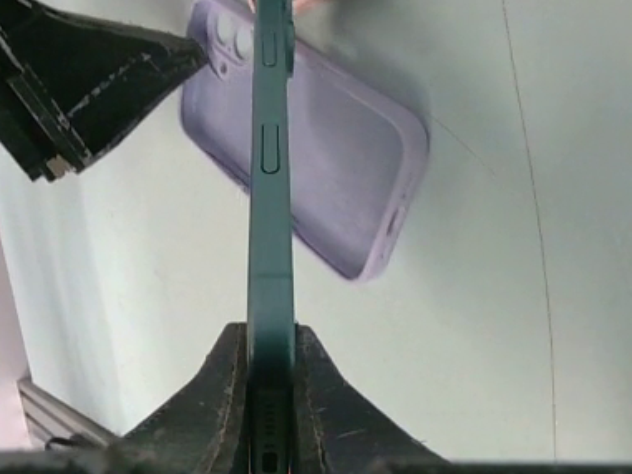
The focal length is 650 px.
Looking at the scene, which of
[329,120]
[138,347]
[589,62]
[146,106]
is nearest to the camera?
[589,62]

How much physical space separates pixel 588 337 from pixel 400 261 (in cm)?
7.8

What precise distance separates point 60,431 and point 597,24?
69.1 centimetres

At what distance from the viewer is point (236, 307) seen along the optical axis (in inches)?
14.37

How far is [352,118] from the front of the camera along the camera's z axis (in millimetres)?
265

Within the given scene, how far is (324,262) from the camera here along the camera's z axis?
28.9 cm

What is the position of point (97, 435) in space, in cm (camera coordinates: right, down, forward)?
(-21.2, 19.0, 60.4)

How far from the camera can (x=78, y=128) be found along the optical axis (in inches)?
10.88

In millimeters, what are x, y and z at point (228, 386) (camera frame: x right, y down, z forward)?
(-14, 23, 99)

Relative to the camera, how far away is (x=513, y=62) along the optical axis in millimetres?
206

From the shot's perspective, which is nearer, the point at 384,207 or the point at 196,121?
the point at 384,207

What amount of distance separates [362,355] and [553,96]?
0.141 metres

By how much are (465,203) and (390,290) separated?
0.054 m

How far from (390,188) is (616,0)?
101mm

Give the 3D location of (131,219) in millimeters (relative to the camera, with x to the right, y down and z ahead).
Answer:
(-130, -13, 447)

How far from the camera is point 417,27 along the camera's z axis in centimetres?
23.2

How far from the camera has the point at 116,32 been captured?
0.281 metres

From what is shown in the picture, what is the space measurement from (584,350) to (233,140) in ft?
0.650

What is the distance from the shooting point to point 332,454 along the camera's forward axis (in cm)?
7.3

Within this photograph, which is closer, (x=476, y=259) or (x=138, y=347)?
(x=476, y=259)

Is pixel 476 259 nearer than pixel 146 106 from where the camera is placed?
Yes

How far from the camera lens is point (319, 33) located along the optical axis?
271mm

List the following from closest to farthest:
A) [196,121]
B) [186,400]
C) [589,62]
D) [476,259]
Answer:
[186,400]
[589,62]
[476,259]
[196,121]
